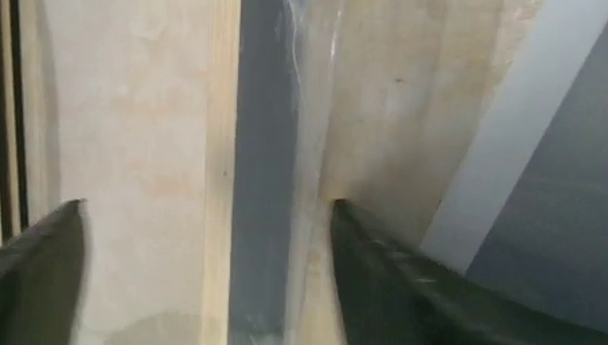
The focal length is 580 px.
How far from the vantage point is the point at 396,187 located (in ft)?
0.45

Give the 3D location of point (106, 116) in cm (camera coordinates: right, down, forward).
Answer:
(-9.7, -2.7, 27.5)

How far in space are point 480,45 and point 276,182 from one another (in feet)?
0.23

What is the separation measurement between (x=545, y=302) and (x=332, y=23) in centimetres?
7.8

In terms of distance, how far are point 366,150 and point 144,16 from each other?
0.13m

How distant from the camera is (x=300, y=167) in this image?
0.16 metres

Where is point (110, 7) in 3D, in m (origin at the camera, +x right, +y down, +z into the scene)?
(-0.089, -0.076, 0.254)

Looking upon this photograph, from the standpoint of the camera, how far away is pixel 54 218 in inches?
4.79

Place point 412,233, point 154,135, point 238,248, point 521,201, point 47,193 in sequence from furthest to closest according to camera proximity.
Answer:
1. point 47,193
2. point 154,135
3. point 238,248
4. point 412,233
5. point 521,201

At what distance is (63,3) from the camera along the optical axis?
30.6cm

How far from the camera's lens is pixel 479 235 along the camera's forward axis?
12.2cm

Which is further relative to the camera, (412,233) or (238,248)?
(238,248)

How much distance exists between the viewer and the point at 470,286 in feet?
0.32

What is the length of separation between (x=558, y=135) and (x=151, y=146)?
17.1 centimetres

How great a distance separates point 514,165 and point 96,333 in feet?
0.93

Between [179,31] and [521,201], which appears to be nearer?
[521,201]

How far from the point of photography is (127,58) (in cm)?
24.7

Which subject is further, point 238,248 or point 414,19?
point 238,248

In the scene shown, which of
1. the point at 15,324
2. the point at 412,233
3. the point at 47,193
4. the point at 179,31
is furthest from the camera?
the point at 47,193

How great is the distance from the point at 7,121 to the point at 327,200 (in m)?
0.34

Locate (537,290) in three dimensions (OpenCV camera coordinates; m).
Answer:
(0.042, 0.021, 0.114)

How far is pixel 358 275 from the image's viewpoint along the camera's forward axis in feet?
0.41

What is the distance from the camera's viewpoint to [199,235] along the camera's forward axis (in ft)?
0.70
